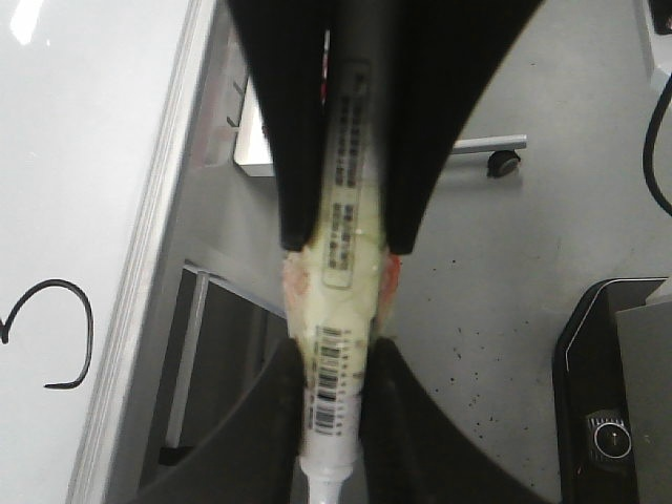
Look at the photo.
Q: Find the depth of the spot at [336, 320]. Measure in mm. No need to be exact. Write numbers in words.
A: one hundred three millimetres
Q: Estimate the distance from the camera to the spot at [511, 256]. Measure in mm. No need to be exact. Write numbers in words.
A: one thousand seventy-two millimetres
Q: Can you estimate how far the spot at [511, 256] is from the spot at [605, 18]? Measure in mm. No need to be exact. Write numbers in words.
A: six hundred eighteen millimetres
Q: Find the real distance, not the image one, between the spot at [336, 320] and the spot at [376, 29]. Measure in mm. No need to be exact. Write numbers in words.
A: fifty-five millimetres
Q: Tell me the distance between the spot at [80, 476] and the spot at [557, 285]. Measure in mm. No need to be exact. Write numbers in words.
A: nine hundred forty-three millimetres
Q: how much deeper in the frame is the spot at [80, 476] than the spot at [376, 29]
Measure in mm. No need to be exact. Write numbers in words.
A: one hundred eighty millimetres
